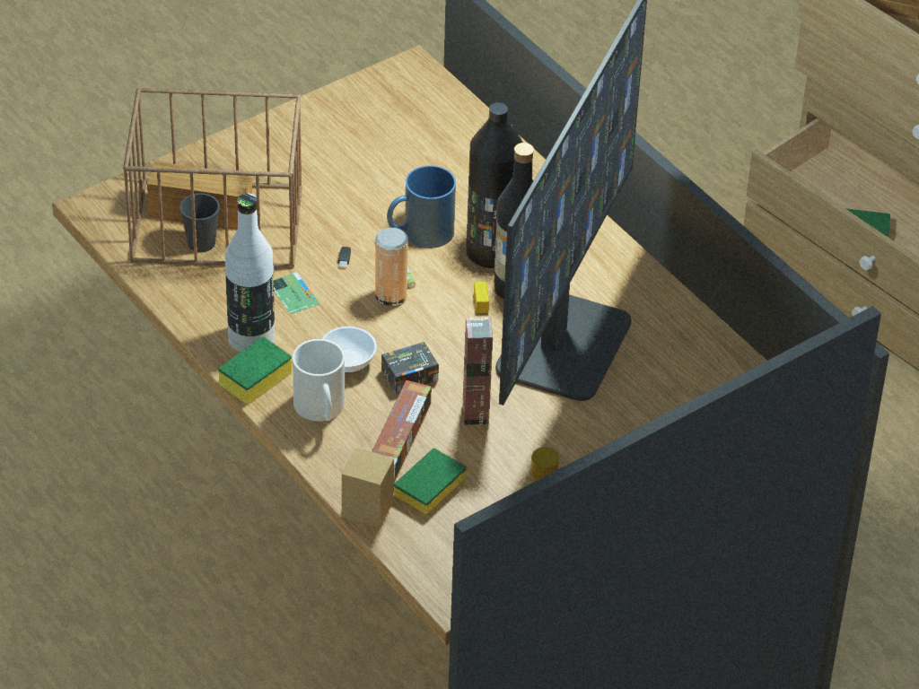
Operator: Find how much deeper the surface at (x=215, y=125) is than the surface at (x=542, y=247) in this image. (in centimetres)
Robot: 184cm.
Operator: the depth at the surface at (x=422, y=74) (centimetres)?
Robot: 529cm.
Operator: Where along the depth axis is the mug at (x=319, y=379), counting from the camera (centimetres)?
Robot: 461cm.
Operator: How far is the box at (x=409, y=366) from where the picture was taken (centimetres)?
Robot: 471cm.
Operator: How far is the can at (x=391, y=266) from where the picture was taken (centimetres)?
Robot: 480cm.
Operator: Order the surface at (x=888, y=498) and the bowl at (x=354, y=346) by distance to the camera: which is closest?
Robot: The bowl at (x=354, y=346).
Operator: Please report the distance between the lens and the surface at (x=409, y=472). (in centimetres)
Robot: 457cm.
